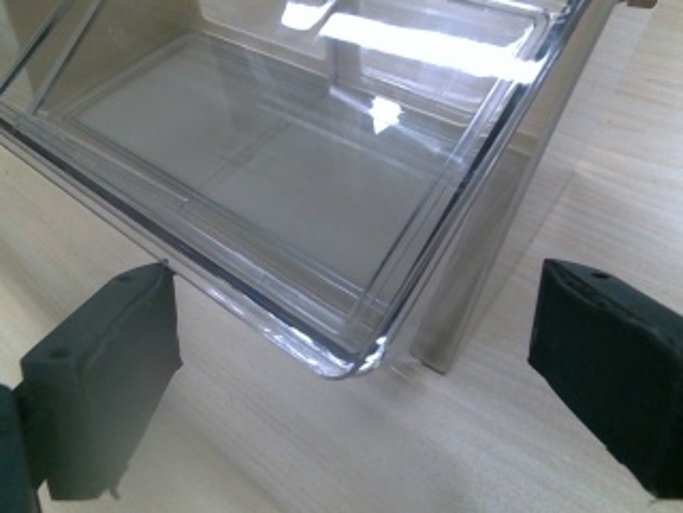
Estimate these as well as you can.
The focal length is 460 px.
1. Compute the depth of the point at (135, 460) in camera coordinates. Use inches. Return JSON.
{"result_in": 5.9}
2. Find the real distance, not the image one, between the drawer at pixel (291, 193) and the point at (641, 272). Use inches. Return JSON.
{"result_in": 6.0}
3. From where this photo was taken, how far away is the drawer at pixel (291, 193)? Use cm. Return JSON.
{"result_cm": 22.4}
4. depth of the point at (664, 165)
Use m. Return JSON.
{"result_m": 0.228}
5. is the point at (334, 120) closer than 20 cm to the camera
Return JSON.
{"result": false}
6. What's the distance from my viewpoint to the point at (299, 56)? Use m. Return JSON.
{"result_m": 0.288}
